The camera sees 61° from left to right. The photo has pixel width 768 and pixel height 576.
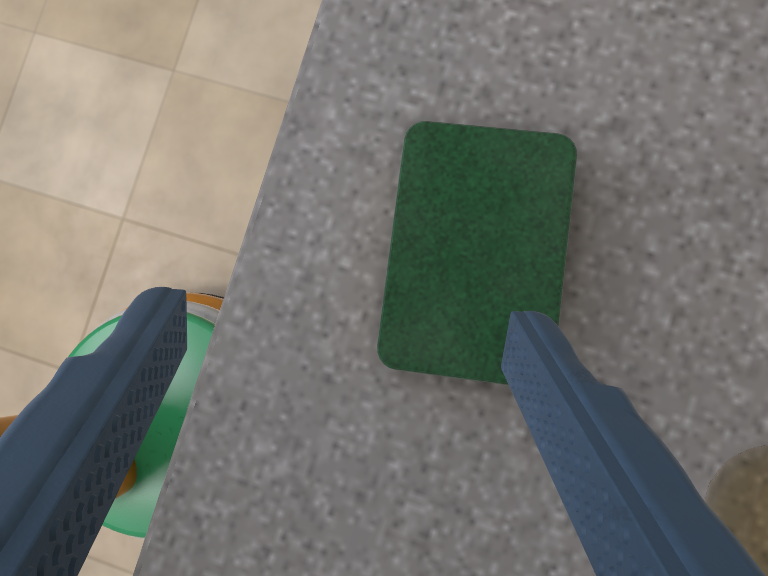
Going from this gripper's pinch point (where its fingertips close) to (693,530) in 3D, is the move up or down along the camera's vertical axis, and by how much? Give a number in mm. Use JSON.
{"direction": "down", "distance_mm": 24}

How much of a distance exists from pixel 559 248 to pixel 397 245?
0.194 ft

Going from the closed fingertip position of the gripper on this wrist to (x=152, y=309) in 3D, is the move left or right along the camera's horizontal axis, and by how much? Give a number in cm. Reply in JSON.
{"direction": "left", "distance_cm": 4.3}

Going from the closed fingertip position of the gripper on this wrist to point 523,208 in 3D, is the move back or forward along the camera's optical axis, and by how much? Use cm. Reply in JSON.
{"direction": "forward", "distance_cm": 7.4}

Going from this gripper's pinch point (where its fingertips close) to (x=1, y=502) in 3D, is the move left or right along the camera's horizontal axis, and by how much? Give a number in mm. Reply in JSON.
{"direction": "left", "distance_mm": 42}

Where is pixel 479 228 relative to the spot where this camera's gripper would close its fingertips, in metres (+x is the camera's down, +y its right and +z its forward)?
(-0.033, 0.044, 0.075)

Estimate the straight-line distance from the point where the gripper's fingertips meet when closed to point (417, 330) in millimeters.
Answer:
76

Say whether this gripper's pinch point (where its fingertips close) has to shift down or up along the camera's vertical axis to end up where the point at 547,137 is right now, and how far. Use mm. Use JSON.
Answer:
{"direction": "up", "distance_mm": 66}

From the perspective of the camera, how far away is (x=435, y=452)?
268 mm

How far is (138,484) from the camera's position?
0.999 m

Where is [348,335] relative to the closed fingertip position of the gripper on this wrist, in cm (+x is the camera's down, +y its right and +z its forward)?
(0.9, -0.6, 10.8)

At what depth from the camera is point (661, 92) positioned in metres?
0.273

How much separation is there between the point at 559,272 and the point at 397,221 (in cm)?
6.2

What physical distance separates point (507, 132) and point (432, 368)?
92mm

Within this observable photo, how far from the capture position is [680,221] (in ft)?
0.876

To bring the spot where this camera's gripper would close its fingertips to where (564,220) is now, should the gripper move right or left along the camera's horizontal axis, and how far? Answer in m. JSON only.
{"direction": "right", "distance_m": 0.075}

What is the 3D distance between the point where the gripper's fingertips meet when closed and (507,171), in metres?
0.108

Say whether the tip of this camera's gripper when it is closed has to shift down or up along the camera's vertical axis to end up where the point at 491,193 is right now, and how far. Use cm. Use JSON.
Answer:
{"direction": "up", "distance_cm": 4.6}

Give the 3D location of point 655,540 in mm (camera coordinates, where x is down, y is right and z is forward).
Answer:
(36, 38, 93)

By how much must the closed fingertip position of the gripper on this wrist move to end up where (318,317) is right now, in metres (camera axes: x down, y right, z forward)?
(0.002, -0.019, 0.110)
